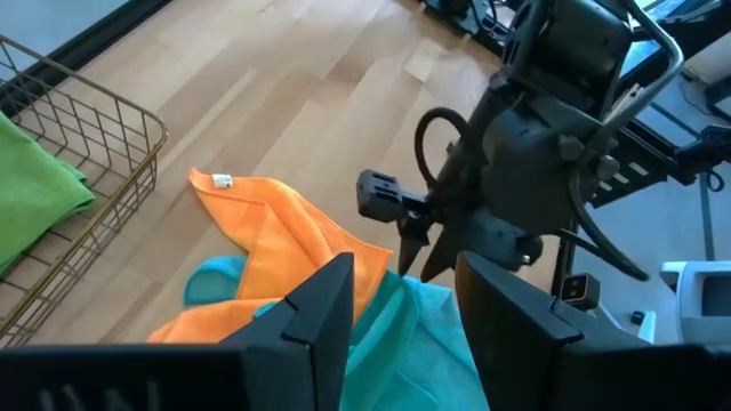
Query: How far away is the teal cloth at (409, 369) from the hand's fingertips?
Result: About 0.366 metres from the teal cloth at (409, 369).
Query: Tell me if the orange towel at (267, 218) is further right than the fingers. True or false?
Result: False.
Query: Depth to the orange towel at (267, 218), please.
Result: Estimated at 0.438 metres.
